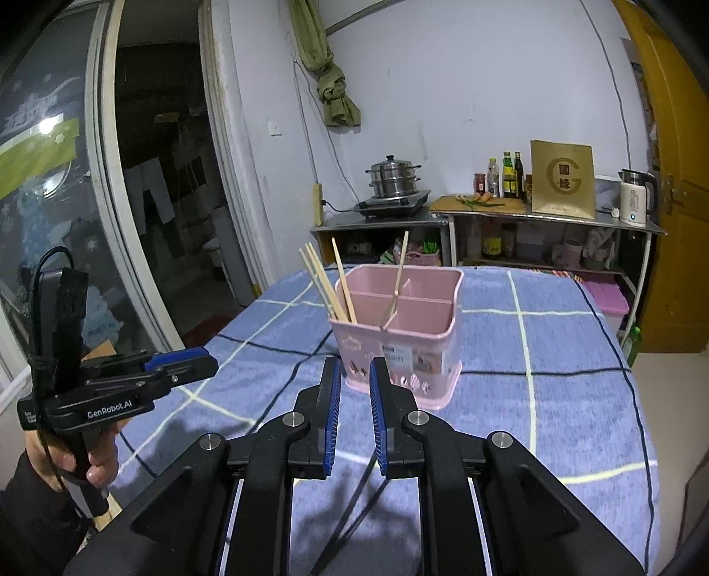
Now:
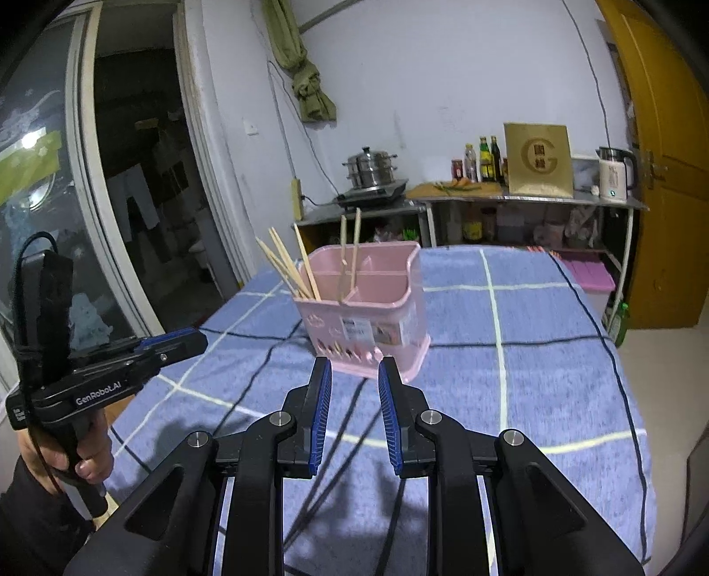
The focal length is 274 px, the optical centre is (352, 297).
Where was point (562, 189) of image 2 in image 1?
[584, 210]
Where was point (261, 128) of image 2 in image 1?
[284, 129]
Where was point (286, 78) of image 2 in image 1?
[312, 80]
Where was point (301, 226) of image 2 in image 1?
[321, 232]
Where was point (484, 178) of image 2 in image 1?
[506, 194]
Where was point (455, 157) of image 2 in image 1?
[478, 171]
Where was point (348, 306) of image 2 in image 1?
[390, 333]
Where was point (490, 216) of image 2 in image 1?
[510, 232]
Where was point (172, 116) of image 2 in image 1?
[193, 112]
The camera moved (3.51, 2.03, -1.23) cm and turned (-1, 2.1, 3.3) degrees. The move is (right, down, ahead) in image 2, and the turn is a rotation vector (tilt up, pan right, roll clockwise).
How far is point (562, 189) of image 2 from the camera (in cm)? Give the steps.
Same point in image 1: (584, 210)
Lens distortion: too large to triangulate
Depth ~ 81.1 cm
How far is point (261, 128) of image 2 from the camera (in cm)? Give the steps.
Same point in image 1: (284, 129)
Lens distortion: too large to triangulate
Depth ~ 118.0 cm
